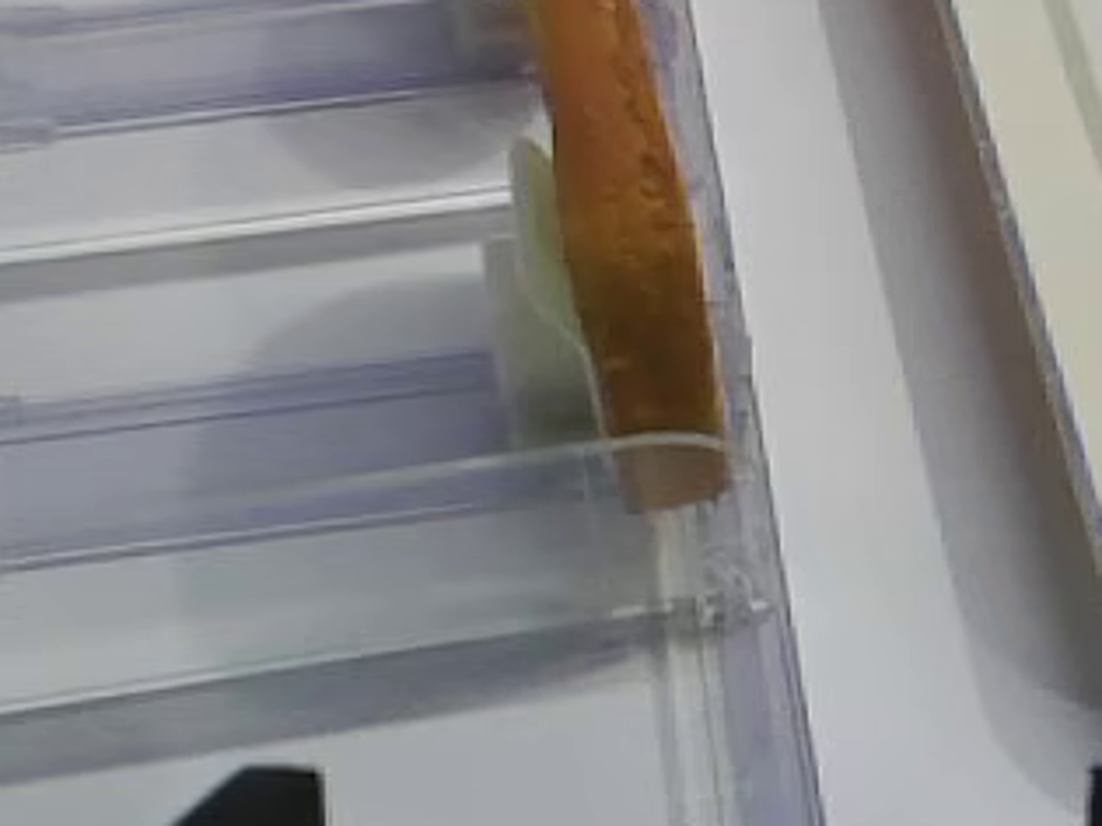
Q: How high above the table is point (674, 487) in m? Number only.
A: 0.031
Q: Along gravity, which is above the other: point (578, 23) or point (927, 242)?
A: point (578, 23)
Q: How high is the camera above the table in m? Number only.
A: 0.274
